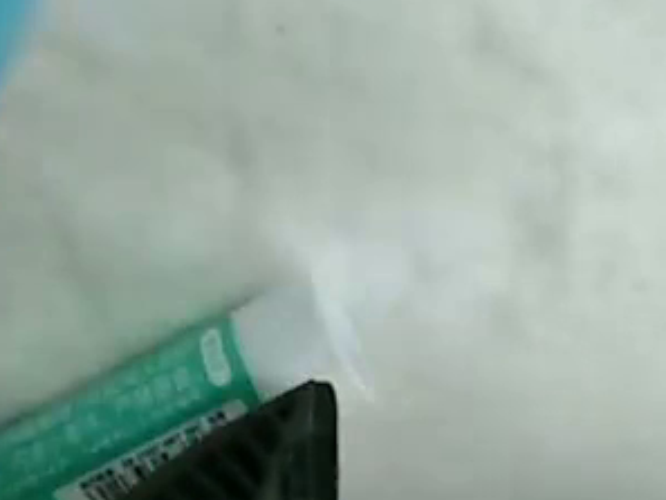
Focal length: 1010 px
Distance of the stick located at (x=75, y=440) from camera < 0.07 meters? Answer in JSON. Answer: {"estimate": false}
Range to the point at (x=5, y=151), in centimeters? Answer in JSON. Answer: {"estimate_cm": 12.7}
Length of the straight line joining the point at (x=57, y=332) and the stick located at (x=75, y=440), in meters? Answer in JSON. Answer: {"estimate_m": 0.015}
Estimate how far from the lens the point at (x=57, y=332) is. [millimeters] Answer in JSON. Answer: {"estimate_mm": 143}
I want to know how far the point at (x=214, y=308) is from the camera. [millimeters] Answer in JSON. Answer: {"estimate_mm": 146}
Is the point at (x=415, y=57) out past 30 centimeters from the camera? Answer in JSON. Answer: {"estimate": false}
